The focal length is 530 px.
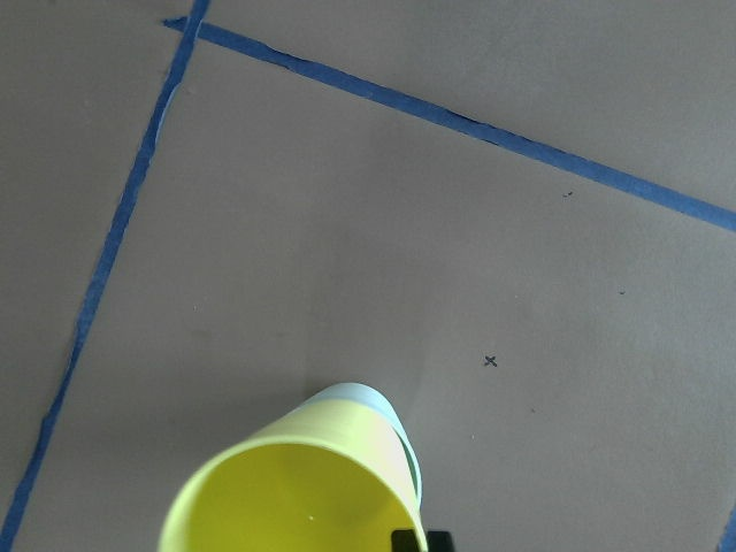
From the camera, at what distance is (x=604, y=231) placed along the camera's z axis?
0.307 meters

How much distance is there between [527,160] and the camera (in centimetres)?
30.8

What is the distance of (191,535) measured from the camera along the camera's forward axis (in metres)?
0.170

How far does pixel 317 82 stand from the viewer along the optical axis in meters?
0.313

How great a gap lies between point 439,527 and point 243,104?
0.277m

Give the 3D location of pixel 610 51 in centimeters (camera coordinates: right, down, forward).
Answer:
(13.8, -12.8, 30.5)

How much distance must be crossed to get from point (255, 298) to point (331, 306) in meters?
0.046

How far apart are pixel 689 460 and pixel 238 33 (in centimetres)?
36.4

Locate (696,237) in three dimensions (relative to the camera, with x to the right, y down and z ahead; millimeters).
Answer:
(188, -21, 305)

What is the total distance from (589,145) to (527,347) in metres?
0.122

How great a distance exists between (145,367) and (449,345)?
18.3 cm

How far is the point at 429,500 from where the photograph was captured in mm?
315

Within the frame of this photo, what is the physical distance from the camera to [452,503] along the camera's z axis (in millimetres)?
314

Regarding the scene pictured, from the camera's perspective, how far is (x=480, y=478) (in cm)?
31.3

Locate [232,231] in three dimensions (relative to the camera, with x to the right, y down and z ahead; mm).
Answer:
(-81, -25, 317)

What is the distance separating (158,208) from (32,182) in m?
0.080

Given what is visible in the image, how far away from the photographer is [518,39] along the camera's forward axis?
308 millimetres

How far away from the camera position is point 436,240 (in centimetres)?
31.1
